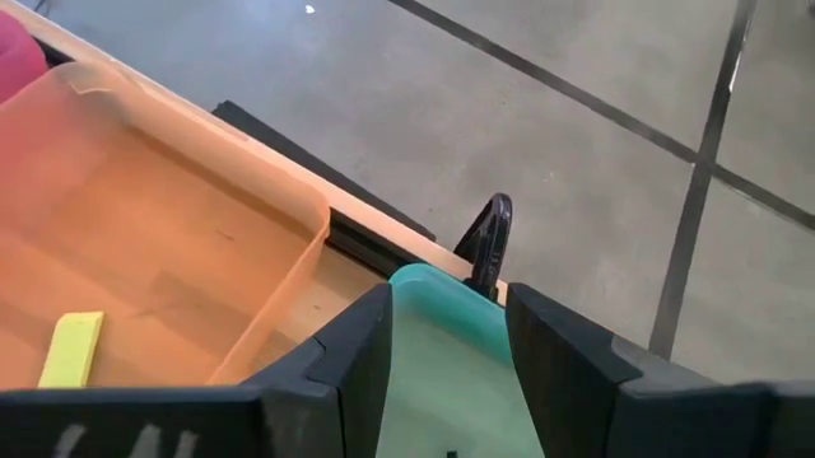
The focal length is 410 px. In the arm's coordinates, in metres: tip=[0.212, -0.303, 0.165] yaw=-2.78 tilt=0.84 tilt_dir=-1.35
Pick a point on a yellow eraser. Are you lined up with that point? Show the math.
Yellow eraser: at (66, 369)
Where the gripper would land, going straight down: (390, 381)
Offset right in the image ≈ -0.182 m
Offset up in the image ≈ 0.000 m
Image right, in the arm's axes = (cos(yaw), sin(yaw)) = (cos(-2.78), sin(-2.78)) = (-0.935, -0.354)
Image up, in the arm's axes = (-sin(yaw), cos(yaw)) = (0.354, -0.935)
Move = offset right × image right + offset up × image up = -0.182 × (-0.935, -0.354) + 0.000 × (0.354, -0.935) = (0.170, 0.064) m
Target = tip + move = (0.212, -0.303) + (0.170, 0.064) = (0.382, -0.239) m
Distance to move = √(0.170² + 0.064²) = 0.182 m
Lined up (within 0.02 m)? 0.182 ≥ 0.02, so no
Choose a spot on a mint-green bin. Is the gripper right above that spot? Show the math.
Mint-green bin: at (456, 411)
Where the gripper would land, going straight down: (390, 381)
Offset right in the image ≈ 0.044 m
Offset up in the image ≈ -0.017 m
Image right, in the arm's axes = (cos(yaw), sin(yaw)) = (cos(-2.78), sin(-2.78)) = (-0.935, -0.354)
Image up, in the arm's axes = (-sin(yaw), cos(yaw)) = (0.354, -0.935)
Move = offset right × image right + offset up × image up = 0.044 × (-0.935, -0.354) + (-0.017) × (0.354, -0.935) = (-0.047, 0.000) m
Target = tip + move = (0.212, -0.303) + (-0.047, 0.000) = (0.165, -0.303) m
Distance to move = √((-0.047)² + 0.000²) = 0.047 m
Lined up (within 0.02 m)? 0.047 ≥ 0.02, so no
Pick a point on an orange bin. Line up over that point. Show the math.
Orange bin: at (162, 230)
Where the gripper would land, going straight down: (390, 381)
Offset right in the image ≈ -0.157 m
Offset up in the image ≈ 0.090 m
Image right, in the arm's axes = (cos(yaw), sin(yaw)) = (cos(-2.78), sin(-2.78)) = (-0.935, -0.354)
Image up, in the arm's axes = (-sin(yaw), cos(yaw)) = (0.354, -0.935)
Move = offset right × image right + offset up × image up = -0.157 × (-0.935, -0.354) + 0.090 × (0.354, -0.935) = (0.179, -0.029) m
Target = tip + move = (0.212, -0.303) + (0.179, -0.029) = (0.391, -0.332) m
Distance to move = √(0.179² + (-0.029)²) = 0.181 m
Already lined up (within 0.02 m)? 0.181 ≥ 0.02, so no
